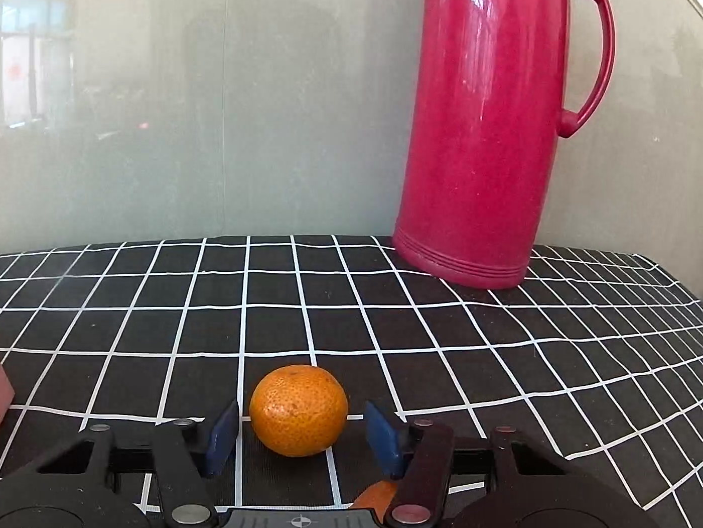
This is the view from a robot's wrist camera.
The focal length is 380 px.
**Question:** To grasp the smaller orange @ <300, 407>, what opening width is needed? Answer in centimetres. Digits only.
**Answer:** 3.8

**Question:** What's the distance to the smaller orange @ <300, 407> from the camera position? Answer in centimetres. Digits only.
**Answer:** 13.6

